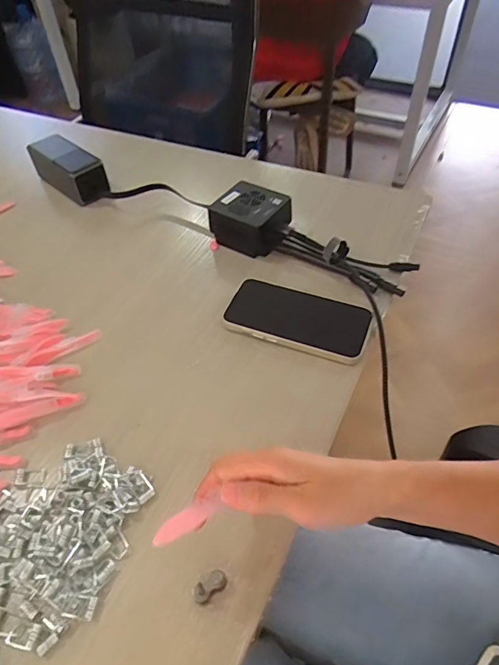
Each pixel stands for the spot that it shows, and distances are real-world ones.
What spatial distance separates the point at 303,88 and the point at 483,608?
59.04 inches

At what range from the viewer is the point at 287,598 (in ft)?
1.183

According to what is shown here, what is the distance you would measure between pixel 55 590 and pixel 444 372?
125.0 cm

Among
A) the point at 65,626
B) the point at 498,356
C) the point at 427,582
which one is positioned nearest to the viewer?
the point at 65,626

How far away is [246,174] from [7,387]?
480 mm

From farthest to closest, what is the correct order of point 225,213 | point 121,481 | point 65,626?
1. point 225,213
2. point 121,481
3. point 65,626

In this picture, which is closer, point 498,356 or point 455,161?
point 498,356

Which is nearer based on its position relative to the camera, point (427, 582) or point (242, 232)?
point (427, 582)

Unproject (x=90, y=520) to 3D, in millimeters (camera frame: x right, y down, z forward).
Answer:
(-119, 141, 340)

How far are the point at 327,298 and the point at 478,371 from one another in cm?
107.0

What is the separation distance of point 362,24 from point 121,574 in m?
1.899

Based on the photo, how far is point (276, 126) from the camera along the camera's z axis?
80.30 inches

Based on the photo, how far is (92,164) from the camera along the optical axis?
2.007ft

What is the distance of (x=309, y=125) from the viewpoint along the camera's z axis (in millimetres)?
1822

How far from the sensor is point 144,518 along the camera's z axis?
34.7 cm

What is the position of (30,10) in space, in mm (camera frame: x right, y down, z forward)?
(-1093, -1605, 2253)

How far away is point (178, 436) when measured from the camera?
0.395 metres

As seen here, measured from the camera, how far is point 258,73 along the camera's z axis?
5.468 ft

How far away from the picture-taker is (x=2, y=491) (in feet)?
1.173

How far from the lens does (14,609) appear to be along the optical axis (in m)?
0.310

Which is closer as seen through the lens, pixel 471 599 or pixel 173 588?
pixel 173 588

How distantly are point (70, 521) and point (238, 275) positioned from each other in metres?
0.295

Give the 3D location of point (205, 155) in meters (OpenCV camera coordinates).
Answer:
(-0.069, -0.278, 0.709)
